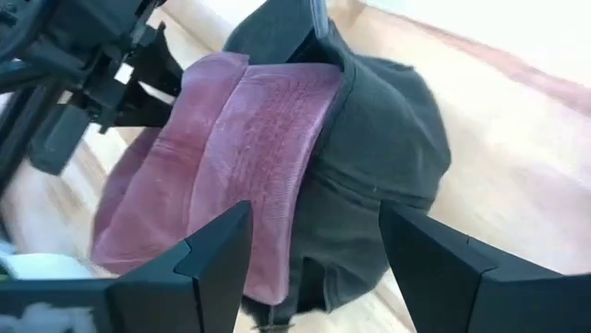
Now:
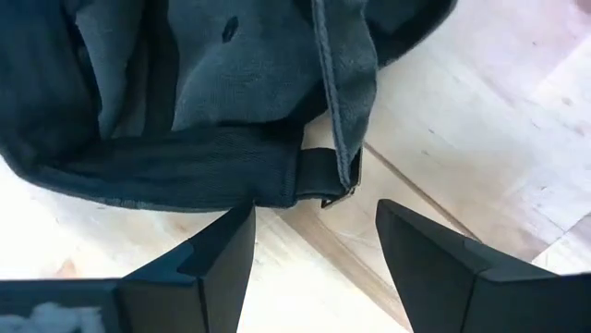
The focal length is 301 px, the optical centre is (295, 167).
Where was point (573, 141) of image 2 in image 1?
out of view
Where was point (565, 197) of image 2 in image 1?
out of view
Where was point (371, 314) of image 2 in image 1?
out of view
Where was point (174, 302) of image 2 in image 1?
on the gripper
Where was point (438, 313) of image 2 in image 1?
on the gripper
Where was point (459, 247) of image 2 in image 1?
on the gripper
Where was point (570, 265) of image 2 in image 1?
out of view
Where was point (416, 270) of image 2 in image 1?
on the gripper
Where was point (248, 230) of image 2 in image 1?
on the gripper
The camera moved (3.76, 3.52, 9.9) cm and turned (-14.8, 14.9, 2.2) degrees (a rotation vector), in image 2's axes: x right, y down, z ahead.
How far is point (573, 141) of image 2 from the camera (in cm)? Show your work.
Same point in image 1: out of view, so can't triangulate
Depth by eye: about 10.0 cm
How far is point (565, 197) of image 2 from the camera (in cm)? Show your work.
Same point in image 1: out of view, so can't triangulate
Depth by eye: about 10.3 cm
